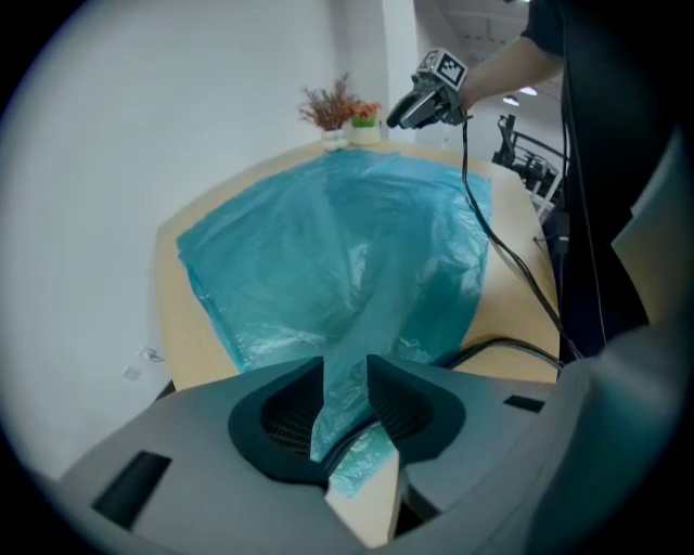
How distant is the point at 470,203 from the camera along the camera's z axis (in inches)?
9.76

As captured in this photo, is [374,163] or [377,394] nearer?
[377,394]

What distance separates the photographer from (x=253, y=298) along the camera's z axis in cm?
17.0

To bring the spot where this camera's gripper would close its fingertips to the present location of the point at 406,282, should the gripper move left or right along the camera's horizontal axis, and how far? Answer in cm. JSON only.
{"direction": "right", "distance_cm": 5.5}

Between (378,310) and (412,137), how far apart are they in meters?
1.705

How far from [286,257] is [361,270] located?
3.89 inches

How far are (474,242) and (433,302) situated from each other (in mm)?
125

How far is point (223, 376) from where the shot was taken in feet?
0.387

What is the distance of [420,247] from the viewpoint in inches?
7.58

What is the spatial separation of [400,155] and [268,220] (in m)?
0.466

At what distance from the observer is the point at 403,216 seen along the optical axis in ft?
0.772

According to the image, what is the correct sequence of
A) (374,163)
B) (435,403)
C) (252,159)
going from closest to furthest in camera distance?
1. (435,403)
2. (374,163)
3. (252,159)

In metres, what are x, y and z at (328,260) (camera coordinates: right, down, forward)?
(-0.021, -0.017, 0.194)

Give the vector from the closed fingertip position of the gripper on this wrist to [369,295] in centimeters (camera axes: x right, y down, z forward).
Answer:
(1.5, -3.3, 5.0)

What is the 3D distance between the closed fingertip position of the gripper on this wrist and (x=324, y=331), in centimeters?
4.1

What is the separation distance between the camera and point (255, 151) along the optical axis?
23.30 inches

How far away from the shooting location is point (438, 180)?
31.3 centimetres

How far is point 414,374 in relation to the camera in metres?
0.066

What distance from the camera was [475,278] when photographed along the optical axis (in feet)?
0.516

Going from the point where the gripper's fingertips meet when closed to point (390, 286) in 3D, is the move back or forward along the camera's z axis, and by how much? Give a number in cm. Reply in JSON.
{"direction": "forward", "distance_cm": 5.4}

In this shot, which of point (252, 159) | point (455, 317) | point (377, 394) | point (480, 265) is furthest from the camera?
point (252, 159)

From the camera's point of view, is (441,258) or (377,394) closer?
(377,394)

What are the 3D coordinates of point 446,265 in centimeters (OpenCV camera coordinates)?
(11.7, -1.2, 17.2)

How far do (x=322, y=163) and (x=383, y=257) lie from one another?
0.448 m

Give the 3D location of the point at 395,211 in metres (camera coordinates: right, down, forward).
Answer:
(0.079, -0.101, 0.245)

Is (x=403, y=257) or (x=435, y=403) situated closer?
(x=435, y=403)

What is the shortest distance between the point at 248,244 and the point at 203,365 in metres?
0.180
